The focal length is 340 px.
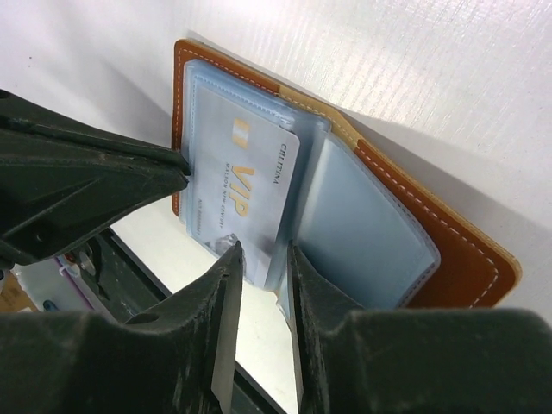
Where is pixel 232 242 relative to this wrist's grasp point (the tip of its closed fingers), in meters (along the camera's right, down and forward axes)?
(-0.017, -0.003, 0.021)

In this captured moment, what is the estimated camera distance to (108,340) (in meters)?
0.04

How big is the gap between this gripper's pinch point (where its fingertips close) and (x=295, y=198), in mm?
30

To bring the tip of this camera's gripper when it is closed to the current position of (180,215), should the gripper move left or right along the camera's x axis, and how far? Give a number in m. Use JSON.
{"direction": "left", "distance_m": 0.051}

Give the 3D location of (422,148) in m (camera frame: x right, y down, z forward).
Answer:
(0.046, -0.019, 0.108)

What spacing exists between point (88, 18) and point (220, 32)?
0.367 feet

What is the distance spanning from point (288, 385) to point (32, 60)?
1.037 ft

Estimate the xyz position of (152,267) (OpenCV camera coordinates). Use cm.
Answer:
(-10.5, 4.9, 28.1)

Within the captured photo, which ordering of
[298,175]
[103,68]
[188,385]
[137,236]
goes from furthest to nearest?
[137,236]
[103,68]
[298,175]
[188,385]

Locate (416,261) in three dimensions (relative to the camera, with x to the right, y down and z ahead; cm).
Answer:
(4.2, 1.6, 10.3)

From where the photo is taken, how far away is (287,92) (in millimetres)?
128

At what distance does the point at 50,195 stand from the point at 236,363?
182 millimetres

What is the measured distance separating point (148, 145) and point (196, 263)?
100mm

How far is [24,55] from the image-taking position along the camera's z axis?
27.6cm

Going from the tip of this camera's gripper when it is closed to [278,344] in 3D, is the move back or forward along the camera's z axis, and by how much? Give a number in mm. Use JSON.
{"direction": "forward", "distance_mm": 59}

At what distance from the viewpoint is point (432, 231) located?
10.6 cm

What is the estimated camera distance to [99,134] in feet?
0.49

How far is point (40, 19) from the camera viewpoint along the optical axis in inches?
9.27

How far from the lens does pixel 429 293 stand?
0.11 meters

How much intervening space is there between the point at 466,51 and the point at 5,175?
0.544ft

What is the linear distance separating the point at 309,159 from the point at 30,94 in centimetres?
30.5

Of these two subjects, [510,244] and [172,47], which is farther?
[172,47]

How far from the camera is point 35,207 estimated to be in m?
0.15

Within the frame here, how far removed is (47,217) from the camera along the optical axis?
6.09 inches

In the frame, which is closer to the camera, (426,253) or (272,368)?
(426,253)

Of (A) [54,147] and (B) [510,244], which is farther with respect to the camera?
(A) [54,147]

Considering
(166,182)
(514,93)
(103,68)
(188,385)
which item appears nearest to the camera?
(188,385)
